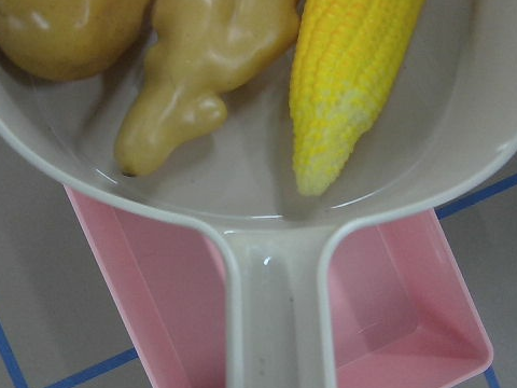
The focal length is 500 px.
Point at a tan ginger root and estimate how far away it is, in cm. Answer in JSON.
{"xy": [219, 35], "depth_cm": 17.3}
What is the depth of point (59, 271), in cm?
44.7
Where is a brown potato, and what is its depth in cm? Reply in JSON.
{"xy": [66, 8], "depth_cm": 16.0}
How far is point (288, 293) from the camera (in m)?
0.14
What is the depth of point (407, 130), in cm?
20.1
